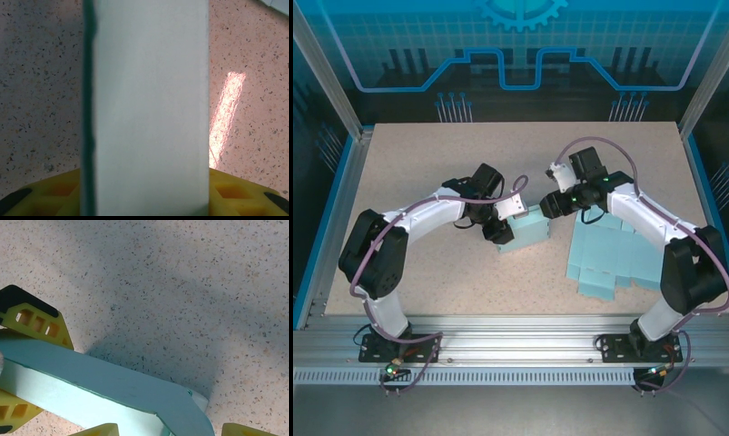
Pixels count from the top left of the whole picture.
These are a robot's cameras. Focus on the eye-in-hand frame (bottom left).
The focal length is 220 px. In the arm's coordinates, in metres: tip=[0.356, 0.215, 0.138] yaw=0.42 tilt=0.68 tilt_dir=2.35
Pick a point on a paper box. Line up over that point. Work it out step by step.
Paper box: pixel (98, 395)
Where the gripper would land: (205, 409)
Gap right in the image ≈ -0.041 m
Gap up in the image ≈ 0.016 m
Image right, in the arm's axes = (cos(yaw), sin(yaw)) = (cos(0.42), sin(0.42)) = (0.913, 0.408)
Image up, in the arm's axes = (-sin(yaw), cos(yaw)) = (-0.408, 0.913)
Move = gap right × image right + gap up × image up = -0.041 × (0.913, 0.408) + 0.016 × (-0.408, 0.913) = (-0.044, -0.002) m
Goal = tip + move = (0.356, 0.215) + (-0.044, -0.002) = (0.312, 0.213) m
Length of the move = √((-0.044)² + (-0.002)²) = 0.044 m
Already lined up (within 0.02 m)? 0.044 ≥ 0.02, so no
